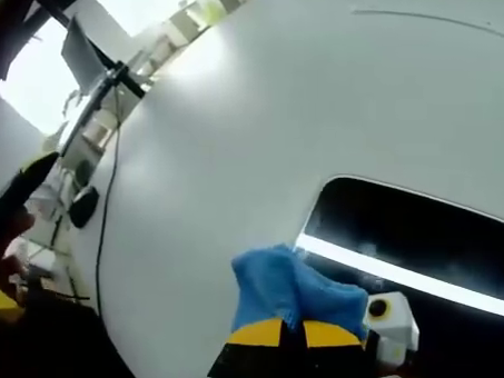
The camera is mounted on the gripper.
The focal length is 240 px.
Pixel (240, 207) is 0.0 cm above the tabletop.
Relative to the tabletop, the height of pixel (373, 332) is 1.7 cm.
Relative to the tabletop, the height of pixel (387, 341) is 1.6 cm.
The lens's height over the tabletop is 14.5 cm.
